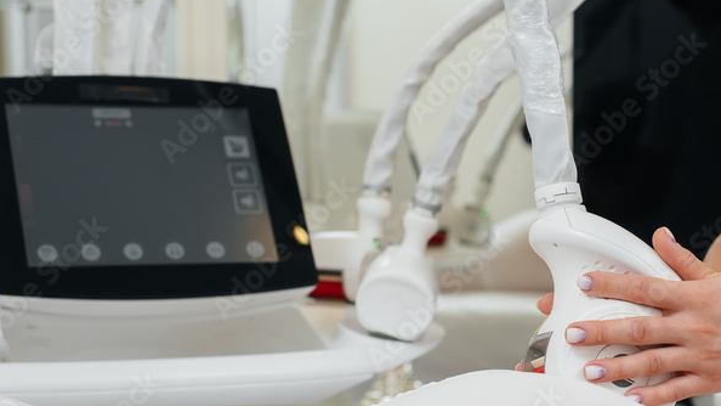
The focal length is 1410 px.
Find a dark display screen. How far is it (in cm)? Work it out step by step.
Location: (138, 186)
Endpoints: (15, 172), (265, 201)
Size in pixels = sqrt((265 - 15)**2 + (201 - 172)**2) = 252 px
Actual size ~ 26.5 cm
Depth = focal length * actual size / size in pixels = 1410 * 26.5 / 252 = 148.3 cm
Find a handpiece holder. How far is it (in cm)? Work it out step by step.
Location: (571, 306)
Endpoints: (573, 185), (607, 387)
Size in pixels = sqrt((607 - 573)**2 + (387 - 185)**2) = 205 px
Actual size ~ 16.2 cm
Depth = focal length * actual size / size in pixels = 1410 * 16.2 / 205 = 111.4 cm
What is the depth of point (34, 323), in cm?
143.7
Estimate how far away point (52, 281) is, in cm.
140.6
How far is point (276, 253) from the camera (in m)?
1.514
